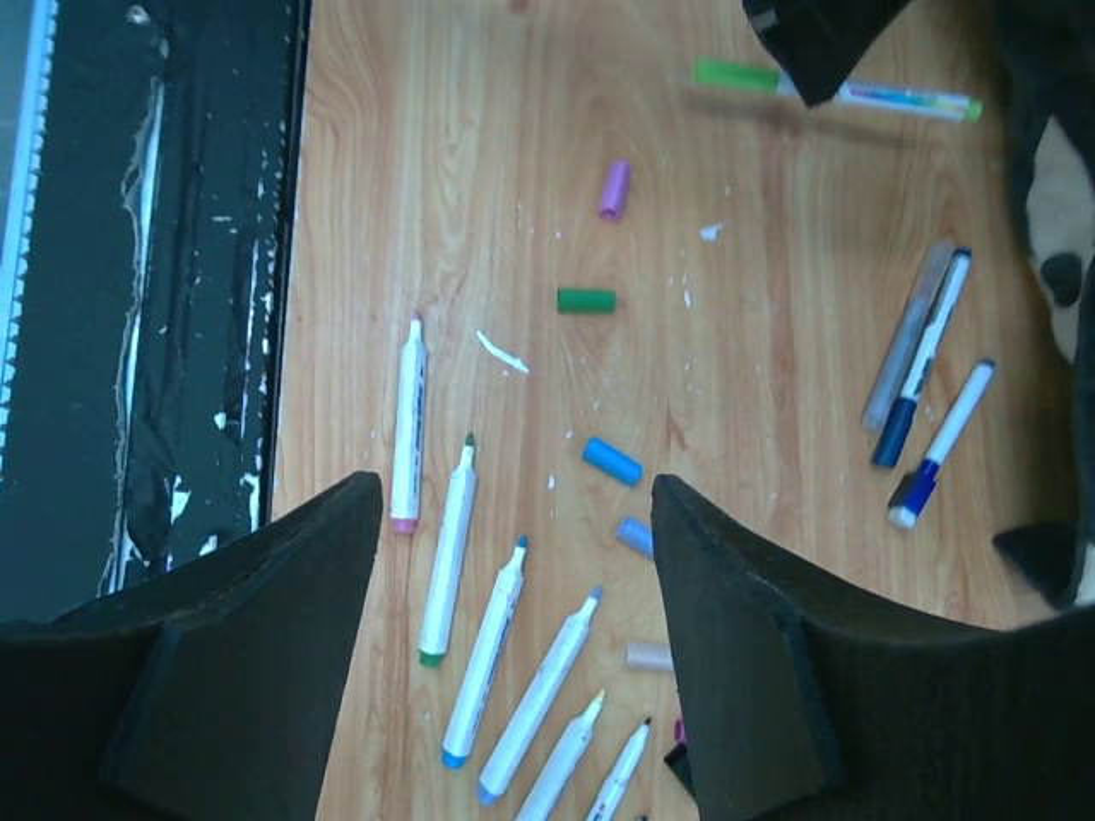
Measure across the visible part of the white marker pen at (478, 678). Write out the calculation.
Actual size ≈ 11.0 cm
Edges: (450, 766), (524, 536)
Apparent size = √((524 − 450)² + (766 − 536)²) = 242 px
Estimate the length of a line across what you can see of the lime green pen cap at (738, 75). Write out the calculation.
Actual size ≈ 4.8 cm
Edges: (694, 70), (779, 80)
Apparent size = √((779 − 694)² + (80 − 70)²) = 86 px
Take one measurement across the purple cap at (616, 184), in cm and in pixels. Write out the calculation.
Actual size ≈ 3.3 cm
Edges: (609, 220), (622, 159)
Apparent size = √((622 − 609)² + (220 − 159)²) = 62 px
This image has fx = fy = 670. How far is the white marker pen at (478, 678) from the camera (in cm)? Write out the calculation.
Depth = focal length × actual size / apparent size = 670 × 11.0 / 242 = 30.5 cm
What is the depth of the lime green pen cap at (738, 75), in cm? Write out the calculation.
Depth = focal length × actual size / apparent size = 670 × 4.8 / 86 = 37.4 cm
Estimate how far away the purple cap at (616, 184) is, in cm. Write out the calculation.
Depth = focal length × actual size / apparent size = 670 × 3.3 / 62 = 35.7 cm
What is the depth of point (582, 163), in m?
0.371
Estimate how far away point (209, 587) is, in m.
0.084
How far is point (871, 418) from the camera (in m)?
0.363
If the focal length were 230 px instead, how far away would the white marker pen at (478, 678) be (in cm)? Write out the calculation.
Depth = focal length × actual size / apparent size = 230 × 11.0 / 242 = 10.5 cm
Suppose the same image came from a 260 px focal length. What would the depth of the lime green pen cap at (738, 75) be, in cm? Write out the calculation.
Depth = focal length × actual size / apparent size = 260 × 4.8 / 86 = 14.5 cm
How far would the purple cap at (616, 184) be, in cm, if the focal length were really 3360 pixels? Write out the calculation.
Depth = focal length × actual size / apparent size = 3360 × 3.3 / 62 = 178.8 cm
